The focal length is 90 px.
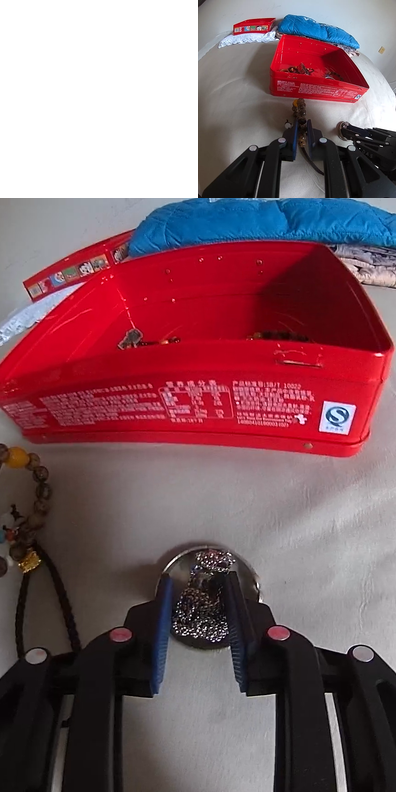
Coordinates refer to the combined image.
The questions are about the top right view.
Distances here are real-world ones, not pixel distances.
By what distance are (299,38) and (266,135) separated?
323 mm

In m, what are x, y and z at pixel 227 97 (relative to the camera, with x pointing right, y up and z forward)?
(-0.160, 0.005, 0.173)

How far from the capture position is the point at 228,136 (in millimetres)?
129

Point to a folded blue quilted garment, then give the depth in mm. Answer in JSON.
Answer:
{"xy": [317, 32], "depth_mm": 366}

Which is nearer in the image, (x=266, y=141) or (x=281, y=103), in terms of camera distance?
(x=266, y=141)

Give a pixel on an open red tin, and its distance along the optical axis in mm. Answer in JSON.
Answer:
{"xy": [317, 90], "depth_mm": 189}

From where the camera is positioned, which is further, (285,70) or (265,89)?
(285,70)

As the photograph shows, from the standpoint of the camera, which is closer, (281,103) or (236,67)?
(281,103)

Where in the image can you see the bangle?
(345, 123)

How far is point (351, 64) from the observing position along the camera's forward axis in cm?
26.6

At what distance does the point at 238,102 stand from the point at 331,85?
19.8 centimetres

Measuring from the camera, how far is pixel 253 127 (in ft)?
0.503

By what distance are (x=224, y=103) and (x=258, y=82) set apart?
100 mm

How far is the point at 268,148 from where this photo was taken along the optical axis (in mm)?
67

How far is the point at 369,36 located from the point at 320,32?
0.658 metres

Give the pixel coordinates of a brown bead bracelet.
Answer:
(300,105)

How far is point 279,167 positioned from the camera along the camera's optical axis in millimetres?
52

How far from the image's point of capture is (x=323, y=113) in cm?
20.0

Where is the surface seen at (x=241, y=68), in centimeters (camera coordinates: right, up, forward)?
(-16.8, 9.1, 23.2)

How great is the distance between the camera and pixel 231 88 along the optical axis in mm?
188

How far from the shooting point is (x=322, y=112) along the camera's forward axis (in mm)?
200

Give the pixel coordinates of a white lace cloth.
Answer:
(245, 39)
